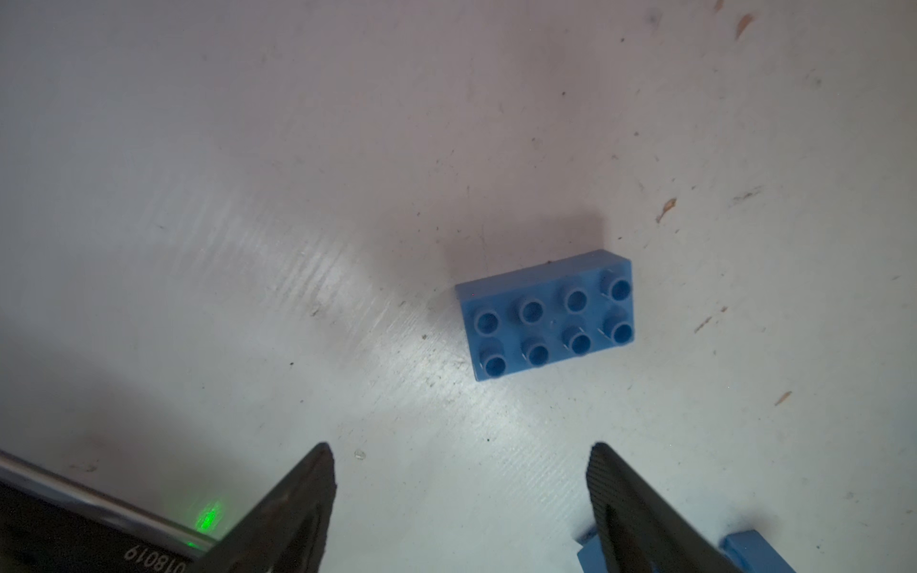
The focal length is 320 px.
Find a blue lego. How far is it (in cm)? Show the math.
Location: (549, 313)
Endpoints: (466, 333), (631, 293)
Size in pixels = √((631 - 466)² + (333 - 293)²) = 170 px
Physical size ≈ 6.1 cm
Distance from the camera = focal length · physical size / size in pixels = 320 · 6.1 / 170 = 11.5 cm
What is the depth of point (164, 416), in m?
0.131
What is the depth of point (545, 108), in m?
0.117
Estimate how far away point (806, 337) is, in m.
0.157
